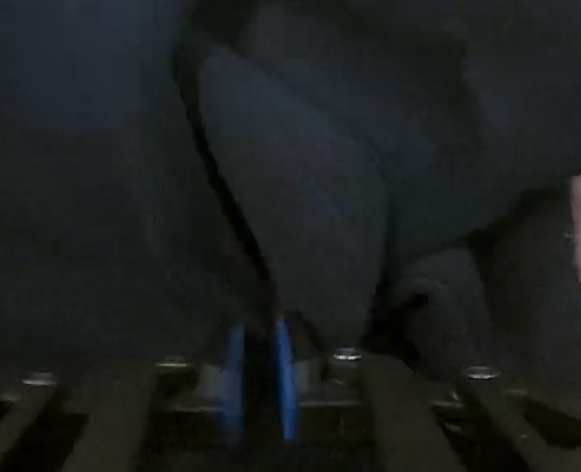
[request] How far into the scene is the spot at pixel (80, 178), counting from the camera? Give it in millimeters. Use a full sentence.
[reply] The camera depth at the spot at pixel (80, 178) is 158mm.
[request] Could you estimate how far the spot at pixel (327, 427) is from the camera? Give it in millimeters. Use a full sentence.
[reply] The spot at pixel (327, 427) appears at a camera distance of 88mm.
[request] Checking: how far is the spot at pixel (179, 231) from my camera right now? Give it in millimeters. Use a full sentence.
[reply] In this image, the depth of the spot at pixel (179, 231) is roughly 153mm.
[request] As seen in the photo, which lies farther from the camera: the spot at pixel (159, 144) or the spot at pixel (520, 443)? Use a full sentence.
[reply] For the spot at pixel (159, 144) versus the spot at pixel (520, 443), the deeper object is the spot at pixel (159, 144).
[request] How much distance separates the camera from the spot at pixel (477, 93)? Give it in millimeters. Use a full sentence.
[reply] The z-distance from the camera to the spot at pixel (477, 93) is 169mm.
